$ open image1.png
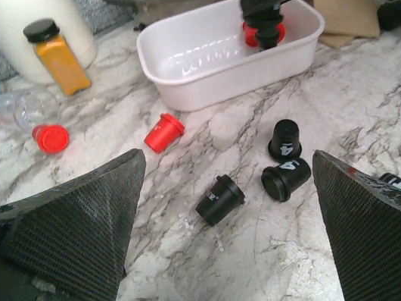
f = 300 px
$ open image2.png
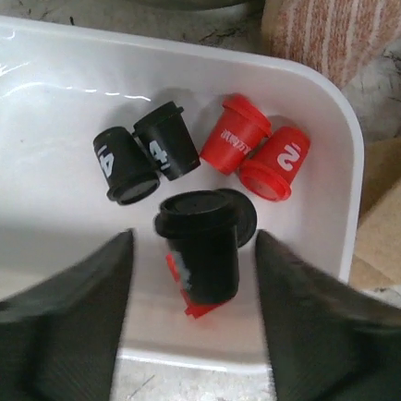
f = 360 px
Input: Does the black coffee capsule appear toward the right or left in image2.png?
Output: Left.
